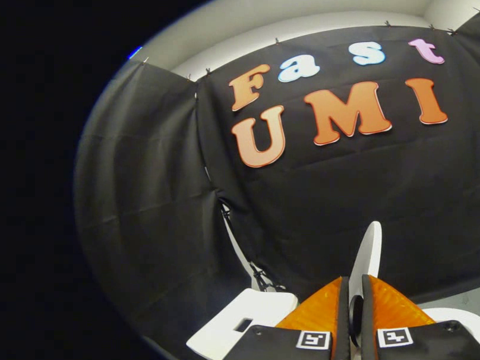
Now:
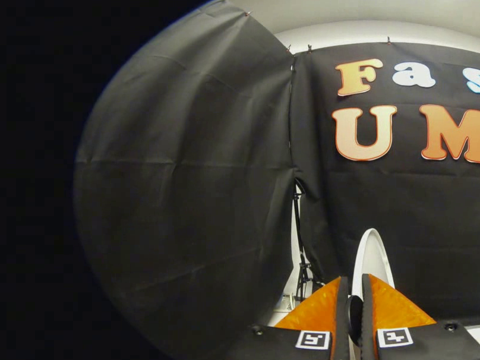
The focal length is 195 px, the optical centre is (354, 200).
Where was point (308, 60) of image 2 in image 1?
[208, 83]
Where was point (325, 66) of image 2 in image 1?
[221, 85]
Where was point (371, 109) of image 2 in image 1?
[261, 115]
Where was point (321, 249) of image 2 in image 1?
[268, 255]
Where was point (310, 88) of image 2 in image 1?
[214, 110]
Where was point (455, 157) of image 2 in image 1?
[350, 134]
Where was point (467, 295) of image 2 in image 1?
[422, 266]
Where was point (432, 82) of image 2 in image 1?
[316, 69]
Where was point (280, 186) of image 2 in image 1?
[206, 209]
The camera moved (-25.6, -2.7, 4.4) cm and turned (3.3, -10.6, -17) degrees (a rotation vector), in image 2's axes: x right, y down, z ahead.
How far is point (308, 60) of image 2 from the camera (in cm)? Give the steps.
In image 1: (208, 83)
Lens distortion: too large to triangulate
Depth by eye ≈ 101.1 cm
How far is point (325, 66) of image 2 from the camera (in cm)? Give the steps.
In image 1: (221, 85)
Lens distortion: too large to triangulate
Depth by eye ≈ 99.1 cm
